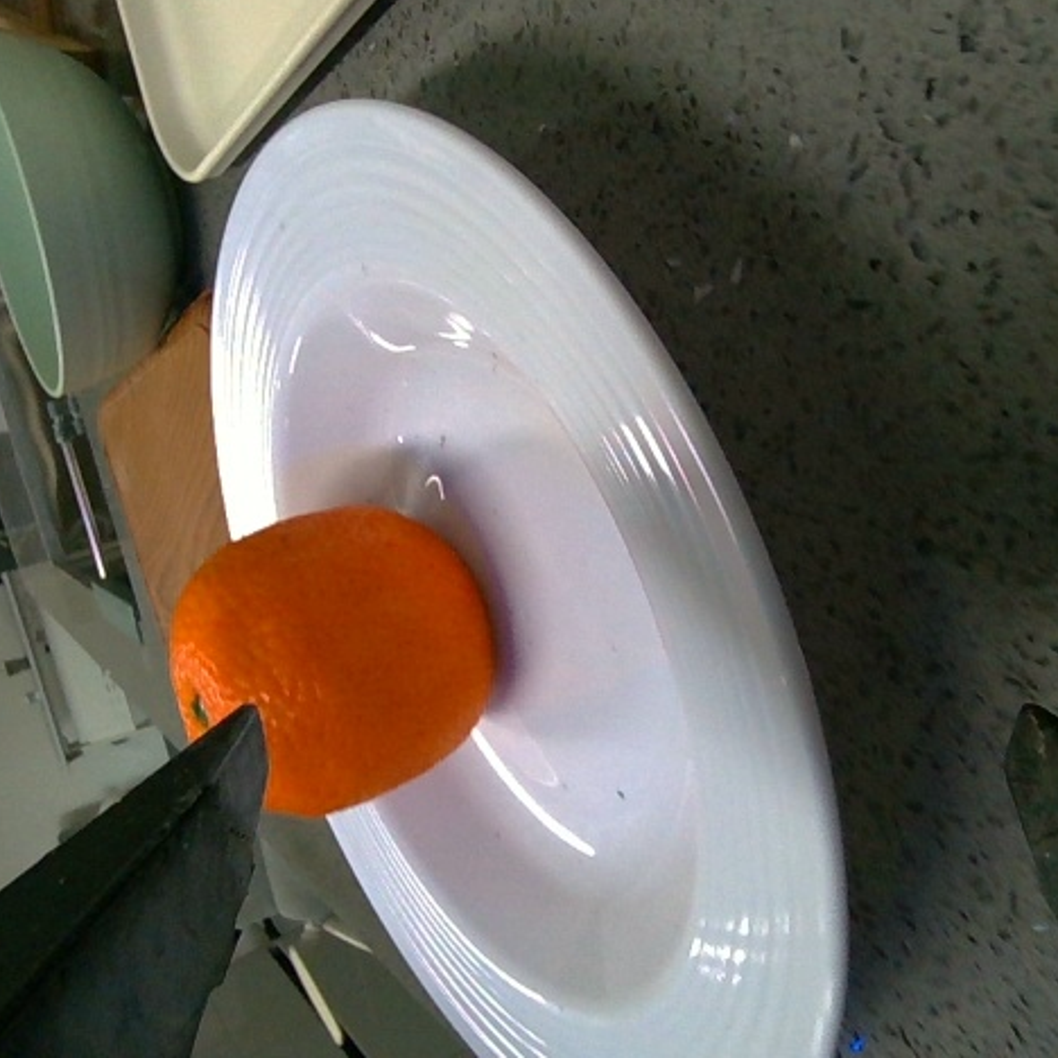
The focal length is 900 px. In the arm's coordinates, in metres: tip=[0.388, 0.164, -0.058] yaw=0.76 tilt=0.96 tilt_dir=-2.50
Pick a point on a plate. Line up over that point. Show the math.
Plate: pixel (611, 878)
Where the gripper would land: (734, 675)
Gap right in the picture ≈ -0.045 m
Gap up in the picture ≈ -0.085 m
Picture right, in the arm's axes = (cos(yaw), sin(yaw)) = (cos(0.76), sin(0.76)) = (0.725, 0.689)
Picture up, in the arm's axes = (-sin(yaw), cos(yaw)) = (-0.689, 0.725)
Move = gap right · picture right + gap up · picture up = -0.045 · (0.725, 0.689) + (-0.085) · (-0.689, 0.725) = (0.026, -0.093) m
New position = tip + move = (0.388, 0.164) + (0.026, -0.093) = (0.414, 0.071) m
Length of the move = √(0.026² + (-0.093)²) = 0.097 m
Lined up already (within 0.02 m)? 0.097 ≥ 0.02, so no
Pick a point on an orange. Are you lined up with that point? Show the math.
Orange: pixel (340, 618)
Where the gripper would land: (734, 675)
Gap right in the picture ≈ -0.096 m
Gap up in the picture ≈ -0.034 m, after correcting for the viewing angle (in raw pixels, the point is above the landing spot)
Picture right, in the arm's axes = (cos(yaw), sin(yaw)) = (cos(0.76), sin(0.76)) = (0.725, 0.689)
Picture up, in the arm's axes = (-sin(yaw), cos(yaw)) = (-0.689, 0.725)
Move = gap right · picture right + gap up · picture up = -0.096 · (0.725, 0.689) + (-0.034) · (-0.689, 0.725) = (-0.046, -0.091) m
New position = tip + move = (0.388, 0.164) + (-0.046, -0.091) = (0.342, 0.073) m
Length of the move = √((-0.046)² + (-0.091)²) = 0.102 m
Lined up (within 0.02 m)? 0.102 ≥ 0.02, so no
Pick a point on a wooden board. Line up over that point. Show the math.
Wooden board: pixel (159, 437)
Where the gripper would land: (734, 675)
Gap right in the picture ≈ -0.362 m
Gap up in the picture ≈ -0.076 m, after correcting for the viewing angle (in raw pixels, the point is above the landing spot)
Picture right, in the arm's axes = (cos(yaw), sin(yaw)) = (cos(0.76), sin(0.76)) = (0.725, 0.689)
Picture up, in the arm's axes = (-sin(yaw), cos(yaw)) = (-0.689, 0.725)
Move = gap right · picture right + gap up · picture up = -0.362 · (0.725, 0.689) + (-0.076) · (-0.689, 0.725) = (-0.210, -0.305) m
New position = tip + move = (0.388, 0.164) + (-0.210, -0.305) = (0.178, -0.141) m
Length of the move = √((-0.210)² + (-0.305)²) = 0.370 m
Lined up already (within 0.02 m)? 0.370 ≥ 0.02, so no
